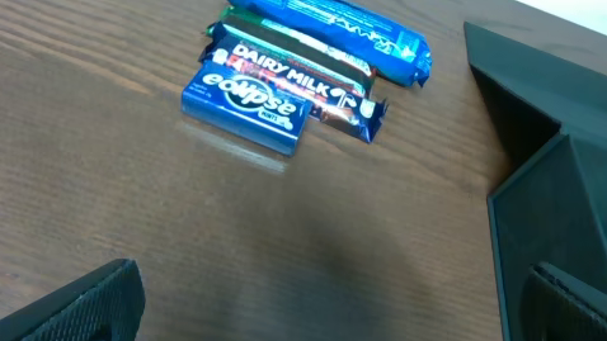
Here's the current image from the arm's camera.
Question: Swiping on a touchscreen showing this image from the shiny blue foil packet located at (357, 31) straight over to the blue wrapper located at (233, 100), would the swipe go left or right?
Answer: left

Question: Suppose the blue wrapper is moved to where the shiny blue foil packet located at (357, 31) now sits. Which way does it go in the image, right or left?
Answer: right

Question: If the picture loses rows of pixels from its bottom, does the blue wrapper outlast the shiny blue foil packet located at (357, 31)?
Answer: no

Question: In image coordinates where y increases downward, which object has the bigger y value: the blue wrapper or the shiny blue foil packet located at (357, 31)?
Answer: the blue wrapper

